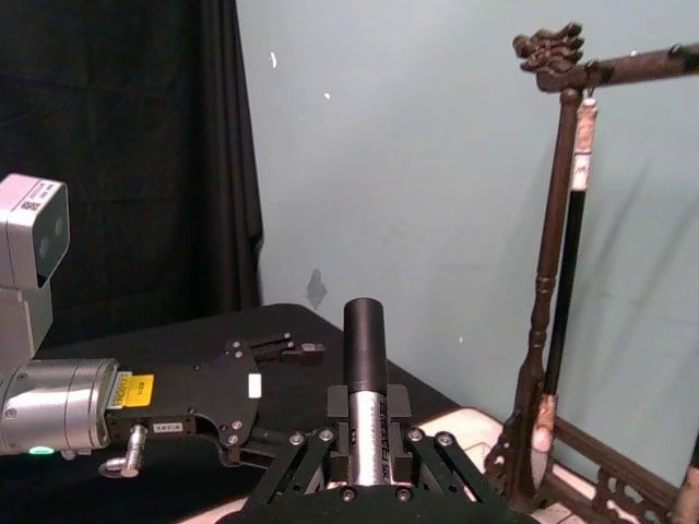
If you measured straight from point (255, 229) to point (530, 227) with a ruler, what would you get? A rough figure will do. About 56 centimeters
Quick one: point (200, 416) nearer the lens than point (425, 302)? Yes
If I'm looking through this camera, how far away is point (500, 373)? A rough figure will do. About 47 centimeters
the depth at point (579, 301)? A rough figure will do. About 40 centimeters
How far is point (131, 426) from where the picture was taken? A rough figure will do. About 27 centimeters
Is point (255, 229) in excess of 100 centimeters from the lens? No
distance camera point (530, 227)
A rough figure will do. About 42 centimeters
